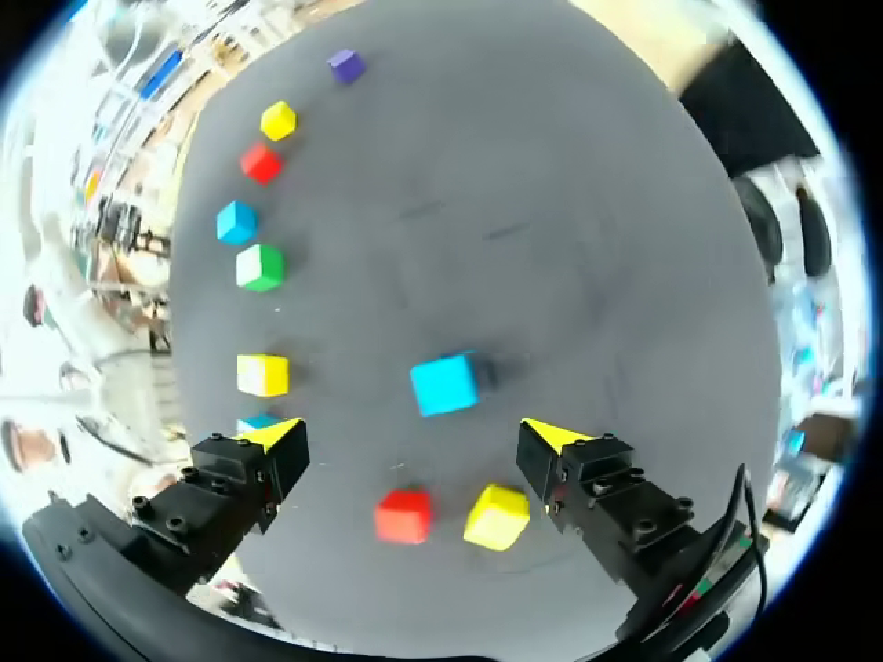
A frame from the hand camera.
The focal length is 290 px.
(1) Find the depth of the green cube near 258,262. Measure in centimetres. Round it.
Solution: 21 centimetres
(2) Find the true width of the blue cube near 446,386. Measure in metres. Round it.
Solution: 0.04 metres
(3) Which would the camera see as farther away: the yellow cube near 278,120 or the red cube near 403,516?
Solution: the yellow cube
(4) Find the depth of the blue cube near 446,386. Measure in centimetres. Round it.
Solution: 16 centimetres
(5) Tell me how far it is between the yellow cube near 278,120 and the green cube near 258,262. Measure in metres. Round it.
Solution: 0.17 metres
